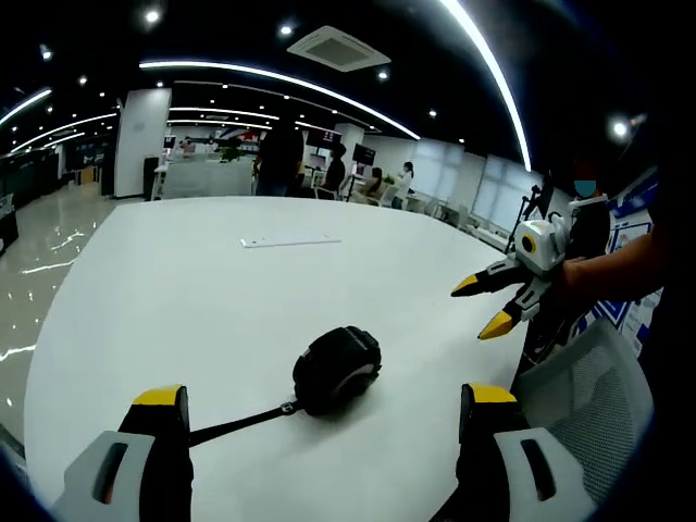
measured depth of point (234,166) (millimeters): 1011
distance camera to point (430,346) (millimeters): 339
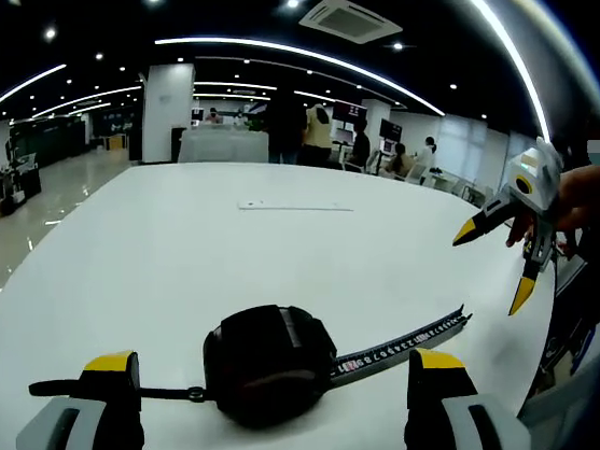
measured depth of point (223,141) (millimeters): 1054
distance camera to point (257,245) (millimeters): 356
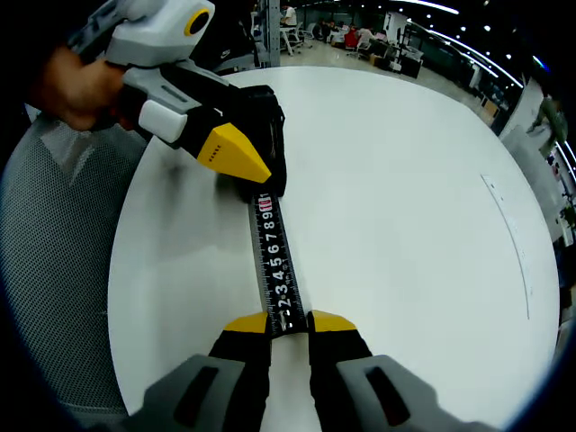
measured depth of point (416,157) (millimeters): 214
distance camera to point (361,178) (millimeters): 188
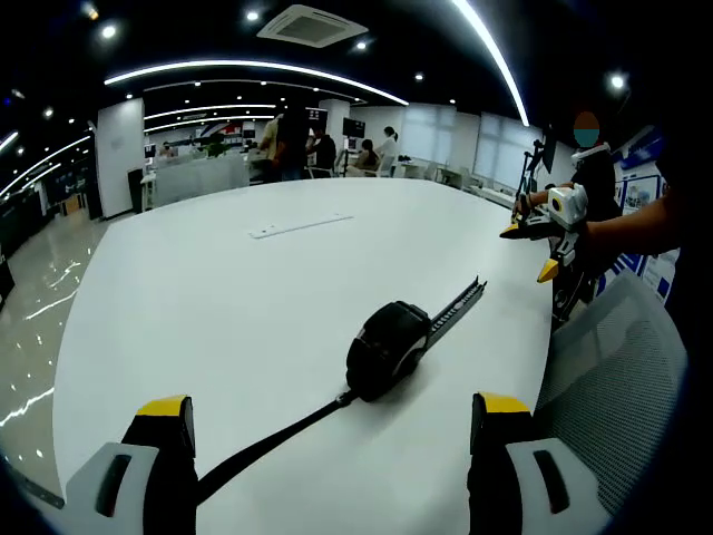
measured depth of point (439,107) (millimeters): 4765
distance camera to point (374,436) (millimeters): 177
